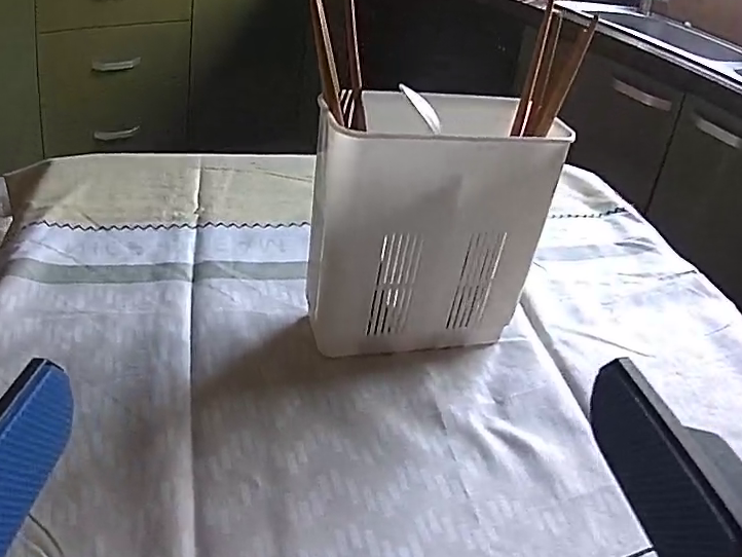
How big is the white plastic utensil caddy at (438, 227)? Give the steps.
Actual size ~ 16.3 cm
Edges: (429, 347), (449, 95)
Apparent size = sqrt((449 - 429)**2 + (347 - 95)**2) = 253 px
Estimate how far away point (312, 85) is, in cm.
208.1
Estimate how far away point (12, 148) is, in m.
1.718
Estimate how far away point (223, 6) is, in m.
1.845
